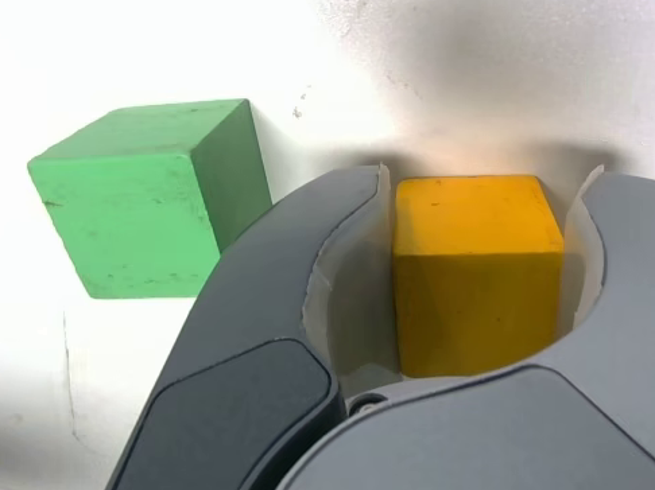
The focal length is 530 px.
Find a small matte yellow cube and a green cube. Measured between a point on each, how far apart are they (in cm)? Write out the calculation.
Small matte yellow cube: pixel (477, 249), depth ≈ 11.8 cm
Green cube: pixel (147, 191), depth ≈ 11.9 cm
Difference in the image plane ≈ 7.6 cm
Depth difference = 11.9 − 11.8 = 0.1 cm
Straight-line distance = √(difference in the image plane² + depth difference²) = √(7.6² + 0.1²) = 7.6 cm
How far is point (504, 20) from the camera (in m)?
0.130
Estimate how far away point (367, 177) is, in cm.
11.5
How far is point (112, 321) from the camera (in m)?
0.195
